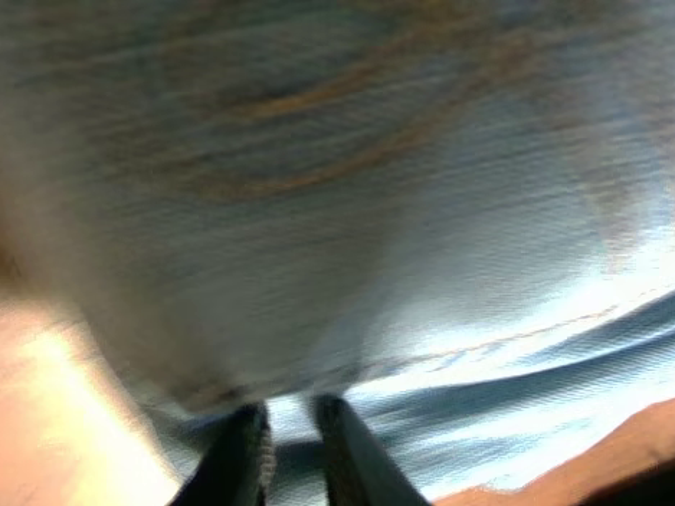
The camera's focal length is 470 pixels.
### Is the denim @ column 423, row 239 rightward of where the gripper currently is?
Yes.

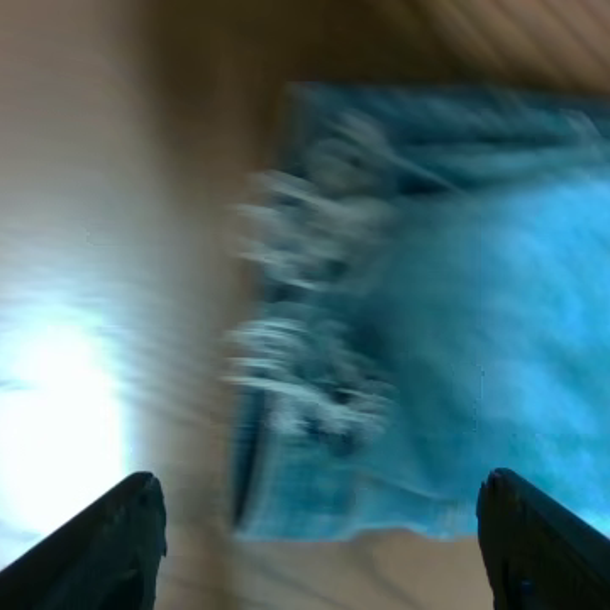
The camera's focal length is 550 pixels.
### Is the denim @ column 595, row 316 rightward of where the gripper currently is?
Yes.

